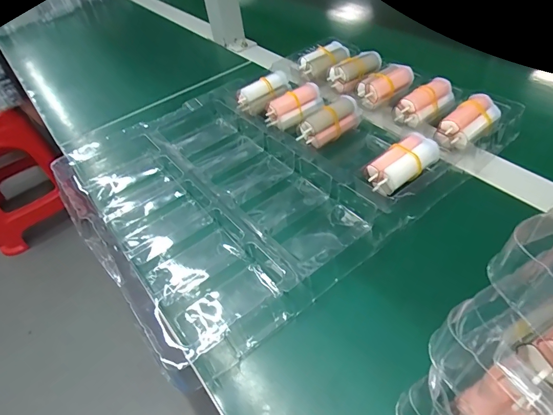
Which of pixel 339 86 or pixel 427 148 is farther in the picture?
pixel 339 86

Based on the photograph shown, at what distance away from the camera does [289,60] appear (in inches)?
19.73

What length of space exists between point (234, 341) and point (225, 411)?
43mm

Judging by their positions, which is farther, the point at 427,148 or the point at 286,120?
the point at 286,120

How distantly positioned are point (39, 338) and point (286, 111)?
0.854m

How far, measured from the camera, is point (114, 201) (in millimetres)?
362

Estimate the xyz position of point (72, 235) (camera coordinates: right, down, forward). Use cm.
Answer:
(-55.7, 7.6, 102.5)

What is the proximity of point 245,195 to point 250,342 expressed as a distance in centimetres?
14.4

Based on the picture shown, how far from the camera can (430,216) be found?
0.322 m

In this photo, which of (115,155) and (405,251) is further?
(115,155)

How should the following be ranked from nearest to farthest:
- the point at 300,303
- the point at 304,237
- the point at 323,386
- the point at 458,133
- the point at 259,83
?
the point at 323,386 < the point at 300,303 < the point at 304,237 < the point at 458,133 < the point at 259,83

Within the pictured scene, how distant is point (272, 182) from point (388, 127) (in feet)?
0.479

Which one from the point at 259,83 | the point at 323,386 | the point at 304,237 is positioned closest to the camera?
the point at 323,386

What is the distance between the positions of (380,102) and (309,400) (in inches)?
12.48

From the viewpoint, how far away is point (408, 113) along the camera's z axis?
0.395 metres

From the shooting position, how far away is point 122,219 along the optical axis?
342 mm

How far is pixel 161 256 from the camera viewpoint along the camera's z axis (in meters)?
0.318

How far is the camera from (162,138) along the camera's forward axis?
412 mm

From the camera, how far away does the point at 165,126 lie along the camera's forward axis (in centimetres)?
42.4

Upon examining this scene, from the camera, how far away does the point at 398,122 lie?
40.5 centimetres

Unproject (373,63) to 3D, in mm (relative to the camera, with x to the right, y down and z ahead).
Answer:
(118, -176, 459)

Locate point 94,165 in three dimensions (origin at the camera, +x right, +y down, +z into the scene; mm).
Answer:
(-186, -43, 383)

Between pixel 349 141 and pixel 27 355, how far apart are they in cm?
92.7
